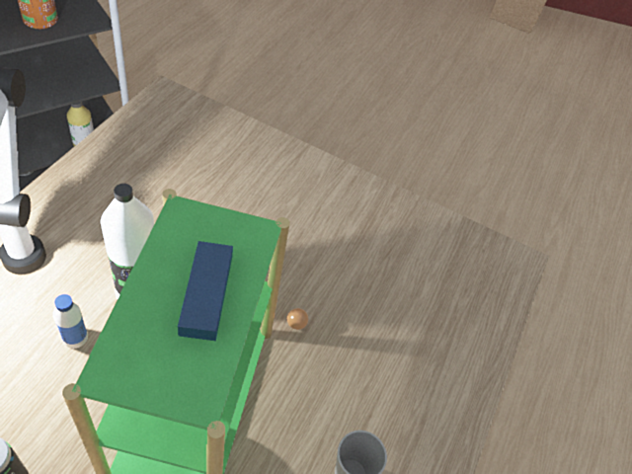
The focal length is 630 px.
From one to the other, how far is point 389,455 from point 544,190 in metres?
1.820

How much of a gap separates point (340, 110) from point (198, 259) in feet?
6.587

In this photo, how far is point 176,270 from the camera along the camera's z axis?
0.903m

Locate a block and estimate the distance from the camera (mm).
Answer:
(205, 291), 855 mm

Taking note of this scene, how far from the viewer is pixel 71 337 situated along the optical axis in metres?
1.152

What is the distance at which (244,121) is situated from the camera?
1632 mm

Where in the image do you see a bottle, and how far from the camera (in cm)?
[69, 322], 111.5 cm

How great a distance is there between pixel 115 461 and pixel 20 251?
1.504 ft

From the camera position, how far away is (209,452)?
31.84 inches

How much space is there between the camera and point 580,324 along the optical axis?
7.367 feet

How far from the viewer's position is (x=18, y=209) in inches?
44.74

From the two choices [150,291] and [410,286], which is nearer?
[150,291]

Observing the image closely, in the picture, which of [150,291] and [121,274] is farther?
[121,274]

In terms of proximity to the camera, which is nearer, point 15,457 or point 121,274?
point 15,457

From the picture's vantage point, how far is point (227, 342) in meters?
0.844

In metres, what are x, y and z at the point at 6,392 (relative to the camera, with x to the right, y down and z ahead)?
(-0.550, 0.276, 1.117)

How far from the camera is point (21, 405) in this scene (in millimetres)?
1106

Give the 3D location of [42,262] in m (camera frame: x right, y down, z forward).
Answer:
(-0.556, 0.051, 1.280)

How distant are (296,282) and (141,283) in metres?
0.508

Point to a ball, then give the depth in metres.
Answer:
(297, 318), 1.245 metres
